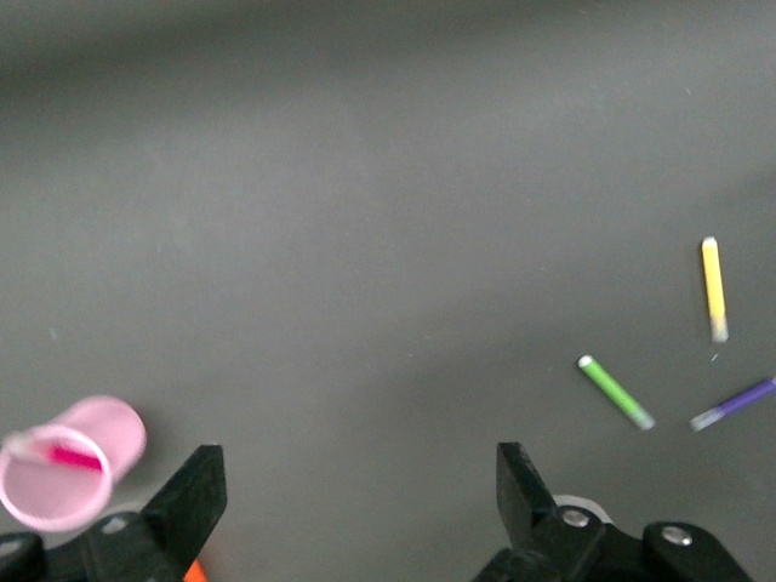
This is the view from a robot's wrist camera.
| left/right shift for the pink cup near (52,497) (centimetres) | left: 31.3 |
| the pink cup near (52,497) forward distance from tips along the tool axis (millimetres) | 266 |
